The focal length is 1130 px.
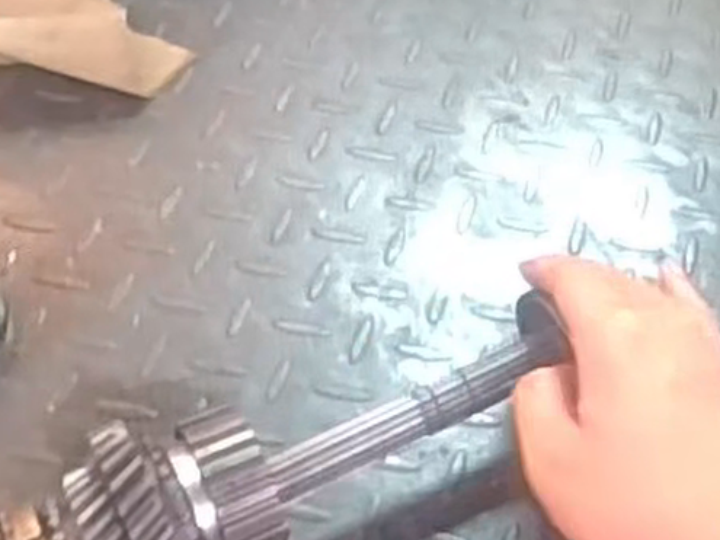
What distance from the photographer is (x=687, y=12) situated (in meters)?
0.656

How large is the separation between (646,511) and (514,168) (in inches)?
9.84

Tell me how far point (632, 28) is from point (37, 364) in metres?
0.372

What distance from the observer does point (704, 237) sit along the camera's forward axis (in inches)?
21.49

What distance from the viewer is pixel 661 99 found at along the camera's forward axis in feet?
1.988

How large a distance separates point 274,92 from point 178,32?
72 millimetres

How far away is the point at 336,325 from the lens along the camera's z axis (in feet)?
1.696

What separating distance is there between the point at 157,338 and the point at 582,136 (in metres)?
0.239

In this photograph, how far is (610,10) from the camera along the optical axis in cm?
65.5

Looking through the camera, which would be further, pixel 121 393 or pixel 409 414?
pixel 121 393

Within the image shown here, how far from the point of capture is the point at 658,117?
23.53 inches

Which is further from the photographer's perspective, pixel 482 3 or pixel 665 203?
pixel 482 3

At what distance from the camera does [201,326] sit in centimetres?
51.6

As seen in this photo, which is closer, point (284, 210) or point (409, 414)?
point (409, 414)

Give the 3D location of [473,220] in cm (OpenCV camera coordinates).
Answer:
(5.5, -2.4, 55.4)

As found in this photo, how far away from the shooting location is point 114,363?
0.505 m

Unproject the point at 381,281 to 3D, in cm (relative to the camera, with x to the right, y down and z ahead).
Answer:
(1.1, 0.5, 53.1)

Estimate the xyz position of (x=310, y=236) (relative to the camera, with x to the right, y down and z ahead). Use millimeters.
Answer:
(-23, -16, 548)

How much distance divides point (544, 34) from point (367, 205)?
6.64 inches

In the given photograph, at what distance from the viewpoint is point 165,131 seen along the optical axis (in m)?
0.593

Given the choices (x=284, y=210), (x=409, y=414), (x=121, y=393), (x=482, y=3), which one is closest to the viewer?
(x=409, y=414)

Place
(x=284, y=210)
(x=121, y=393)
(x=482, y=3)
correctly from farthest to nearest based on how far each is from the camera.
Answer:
(x=482, y=3)
(x=284, y=210)
(x=121, y=393)
